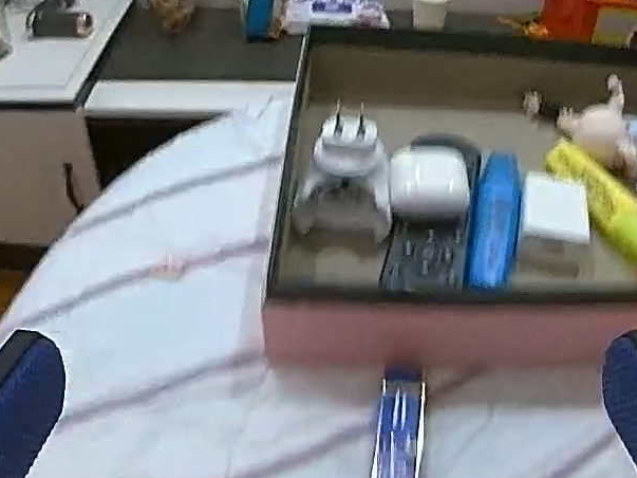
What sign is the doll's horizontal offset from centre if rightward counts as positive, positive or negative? positive
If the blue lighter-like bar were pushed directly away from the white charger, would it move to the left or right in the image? left
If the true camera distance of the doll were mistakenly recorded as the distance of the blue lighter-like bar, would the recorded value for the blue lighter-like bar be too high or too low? too high
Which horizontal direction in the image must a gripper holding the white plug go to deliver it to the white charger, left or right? right
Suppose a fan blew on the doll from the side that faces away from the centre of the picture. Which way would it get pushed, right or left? left
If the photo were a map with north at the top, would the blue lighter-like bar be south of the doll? yes
